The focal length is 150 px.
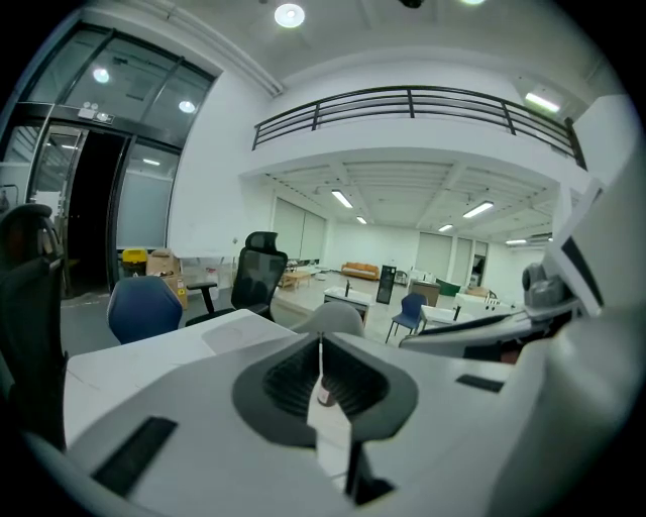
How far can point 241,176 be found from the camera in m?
2.688

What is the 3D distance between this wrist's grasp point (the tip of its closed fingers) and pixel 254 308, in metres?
0.817

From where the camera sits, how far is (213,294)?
210.8 cm

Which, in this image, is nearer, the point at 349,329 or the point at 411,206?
the point at 349,329

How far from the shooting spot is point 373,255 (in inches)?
230.43

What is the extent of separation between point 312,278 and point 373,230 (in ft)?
9.874

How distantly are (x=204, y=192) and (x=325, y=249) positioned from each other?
15.827 ft

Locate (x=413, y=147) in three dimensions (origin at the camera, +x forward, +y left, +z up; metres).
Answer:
(1.328, -1.024, 1.242)

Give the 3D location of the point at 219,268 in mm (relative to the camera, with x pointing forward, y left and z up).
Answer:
(2332, 1750, -158)

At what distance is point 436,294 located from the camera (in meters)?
3.212

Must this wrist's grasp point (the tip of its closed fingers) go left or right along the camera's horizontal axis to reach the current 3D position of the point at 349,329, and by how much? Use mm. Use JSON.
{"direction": "right", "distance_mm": 138}

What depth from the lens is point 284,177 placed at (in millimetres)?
3252

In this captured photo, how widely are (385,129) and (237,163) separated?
270.1 cm

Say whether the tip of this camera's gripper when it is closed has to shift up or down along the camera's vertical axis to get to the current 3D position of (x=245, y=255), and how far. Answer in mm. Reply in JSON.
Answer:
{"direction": "up", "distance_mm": 79}

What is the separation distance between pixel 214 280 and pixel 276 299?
122.0 cm

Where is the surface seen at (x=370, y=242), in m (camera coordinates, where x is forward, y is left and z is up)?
(5.840, -1.951, 0.635)

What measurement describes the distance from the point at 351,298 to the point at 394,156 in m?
1.862

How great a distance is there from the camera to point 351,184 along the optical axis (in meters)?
2.943

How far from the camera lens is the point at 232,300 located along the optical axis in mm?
1186

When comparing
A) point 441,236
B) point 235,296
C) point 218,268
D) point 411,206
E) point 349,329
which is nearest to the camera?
point 349,329

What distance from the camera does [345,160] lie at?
81.46 inches

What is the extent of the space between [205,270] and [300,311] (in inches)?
68.56

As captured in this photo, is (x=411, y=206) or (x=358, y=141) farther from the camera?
(x=411, y=206)

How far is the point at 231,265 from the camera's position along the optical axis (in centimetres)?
270.2

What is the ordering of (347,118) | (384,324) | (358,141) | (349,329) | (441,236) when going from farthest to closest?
(441,236)
(384,324)
(347,118)
(358,141)
(349,329)

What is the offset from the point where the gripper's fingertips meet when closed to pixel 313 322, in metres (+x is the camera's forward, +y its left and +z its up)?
(0.692, 0.053, -0.299)

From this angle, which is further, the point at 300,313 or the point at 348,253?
the point at 348,253
